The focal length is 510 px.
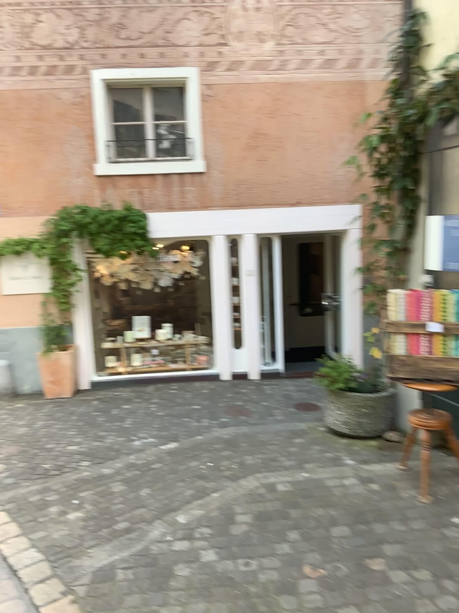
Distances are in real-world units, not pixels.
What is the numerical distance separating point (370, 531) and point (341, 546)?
21 centimetres

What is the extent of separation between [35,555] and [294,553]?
54.7 inches

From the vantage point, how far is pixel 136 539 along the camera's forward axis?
2834 millimetres

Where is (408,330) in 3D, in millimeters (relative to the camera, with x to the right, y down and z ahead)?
(1064, 153, 3051)

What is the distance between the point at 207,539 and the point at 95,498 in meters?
1.08

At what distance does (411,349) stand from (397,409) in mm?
1566

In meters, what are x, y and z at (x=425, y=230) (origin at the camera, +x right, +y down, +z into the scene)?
(1.61, -0.62, 4.22)

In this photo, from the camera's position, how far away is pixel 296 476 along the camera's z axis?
3475 millimetres

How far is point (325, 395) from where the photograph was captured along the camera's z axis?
4.72 m

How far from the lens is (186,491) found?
3449 mm

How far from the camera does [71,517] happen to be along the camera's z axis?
320 centimetres

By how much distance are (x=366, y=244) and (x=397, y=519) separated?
110 inches

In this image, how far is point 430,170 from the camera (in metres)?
4.14

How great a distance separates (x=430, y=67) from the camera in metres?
4.10

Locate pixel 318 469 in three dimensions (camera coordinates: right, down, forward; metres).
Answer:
(0.62, 1.17, 3.65)

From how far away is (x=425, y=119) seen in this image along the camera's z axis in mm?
4117

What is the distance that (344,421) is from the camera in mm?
4570
